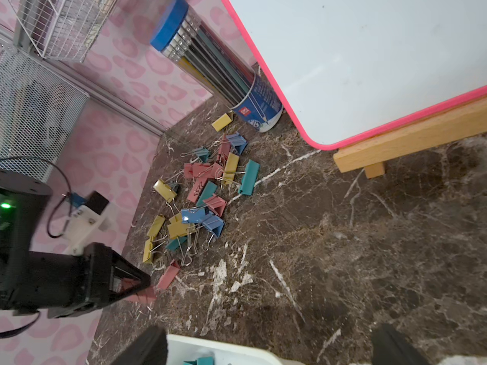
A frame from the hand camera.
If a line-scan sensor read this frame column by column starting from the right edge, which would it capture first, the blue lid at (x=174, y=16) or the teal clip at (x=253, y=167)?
The teal clip

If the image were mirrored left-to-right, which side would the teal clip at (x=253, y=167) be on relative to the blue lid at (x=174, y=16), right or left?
Left

